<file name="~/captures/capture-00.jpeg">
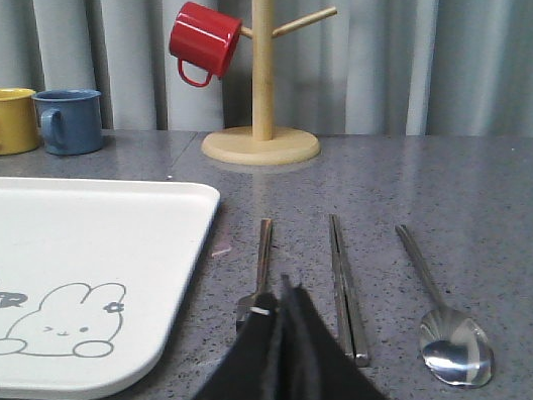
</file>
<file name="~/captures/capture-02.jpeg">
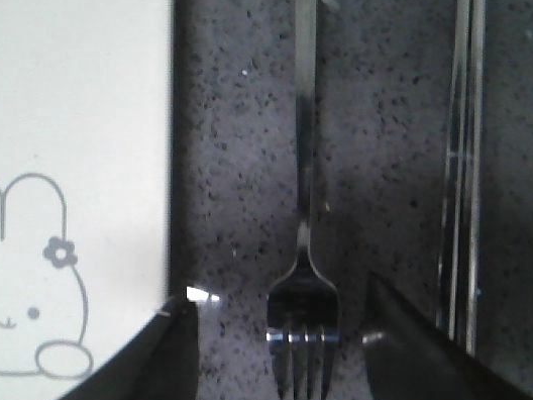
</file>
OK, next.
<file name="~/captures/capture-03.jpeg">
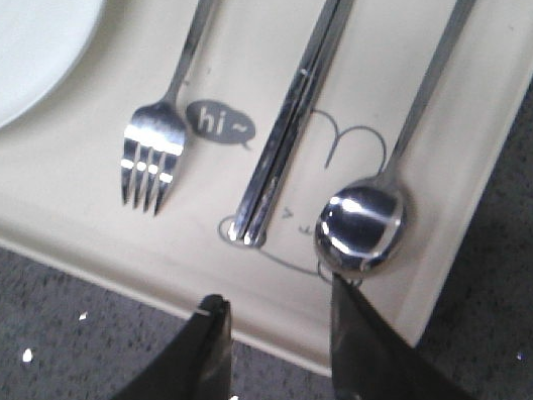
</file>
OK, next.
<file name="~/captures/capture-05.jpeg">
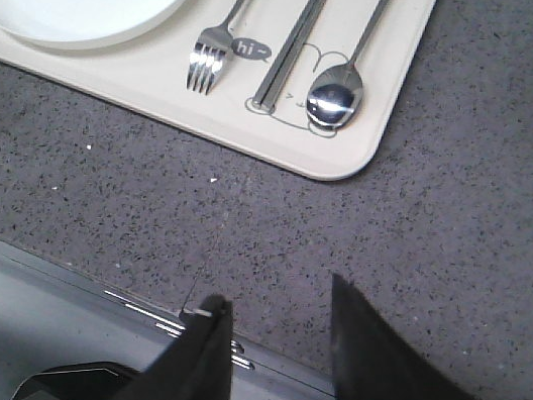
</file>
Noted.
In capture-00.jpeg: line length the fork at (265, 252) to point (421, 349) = 0.136 meters.
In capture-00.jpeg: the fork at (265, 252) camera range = 0.364 meters.
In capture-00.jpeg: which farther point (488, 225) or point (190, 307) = Point (488, 225).
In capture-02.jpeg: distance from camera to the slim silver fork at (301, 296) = 0.170 meters.
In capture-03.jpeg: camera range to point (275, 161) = 0.216 meters.
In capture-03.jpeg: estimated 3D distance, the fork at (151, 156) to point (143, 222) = 0.033 meters.
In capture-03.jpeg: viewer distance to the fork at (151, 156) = 0.207 meters.
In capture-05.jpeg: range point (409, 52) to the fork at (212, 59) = 0.139 meters.
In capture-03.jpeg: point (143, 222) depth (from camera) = 0.223 meters.
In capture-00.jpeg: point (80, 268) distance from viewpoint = 0.340 meters.
